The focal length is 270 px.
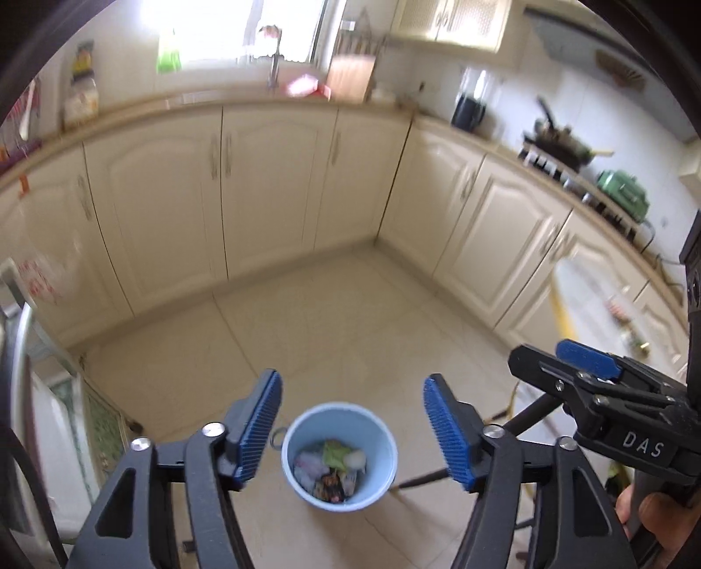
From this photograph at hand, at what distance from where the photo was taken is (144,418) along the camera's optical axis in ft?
2.144

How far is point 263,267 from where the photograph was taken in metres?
1.098

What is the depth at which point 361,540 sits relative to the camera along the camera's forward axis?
56.5 cm

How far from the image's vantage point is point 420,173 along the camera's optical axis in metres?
1.205

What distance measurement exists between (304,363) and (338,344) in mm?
164

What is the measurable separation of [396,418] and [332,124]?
106.3 cm

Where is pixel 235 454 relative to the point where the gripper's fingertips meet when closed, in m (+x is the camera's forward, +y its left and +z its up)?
(-0.065, 0.033, -0.008)

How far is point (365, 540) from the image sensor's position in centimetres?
56.5

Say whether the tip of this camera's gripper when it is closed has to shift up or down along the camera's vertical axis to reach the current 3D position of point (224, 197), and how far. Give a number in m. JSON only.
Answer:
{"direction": "up", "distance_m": 0.392}

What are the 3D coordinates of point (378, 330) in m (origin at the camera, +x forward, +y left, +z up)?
(1.152, -0.110, -0.100)

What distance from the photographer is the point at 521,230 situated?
928mm

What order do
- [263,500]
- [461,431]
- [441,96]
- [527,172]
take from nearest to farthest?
[461,431], [263,500], [527,172], [441,96]

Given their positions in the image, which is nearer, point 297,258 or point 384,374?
point 384,374

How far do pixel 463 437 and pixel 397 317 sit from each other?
1170 millimetres

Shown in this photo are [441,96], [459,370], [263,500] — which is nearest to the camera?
[263,500]

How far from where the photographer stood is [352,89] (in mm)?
1040

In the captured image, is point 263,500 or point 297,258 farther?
point 297,258

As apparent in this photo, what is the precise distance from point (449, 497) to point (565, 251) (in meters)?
0.980

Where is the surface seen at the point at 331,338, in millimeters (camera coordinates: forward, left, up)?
(1075, 81, -128)

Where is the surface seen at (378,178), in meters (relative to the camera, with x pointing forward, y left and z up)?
(1.161, -0.120, 0.593)

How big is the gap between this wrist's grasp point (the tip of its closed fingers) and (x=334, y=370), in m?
0.870

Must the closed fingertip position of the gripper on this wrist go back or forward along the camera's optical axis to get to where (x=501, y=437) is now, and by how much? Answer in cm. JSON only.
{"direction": "back", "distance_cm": 6.3}

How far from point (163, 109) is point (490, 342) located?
1601 millimetres

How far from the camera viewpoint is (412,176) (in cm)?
124.5

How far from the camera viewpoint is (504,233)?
99.6 cm

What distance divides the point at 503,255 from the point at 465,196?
0.313 m

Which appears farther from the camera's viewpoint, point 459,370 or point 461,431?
point 459,370
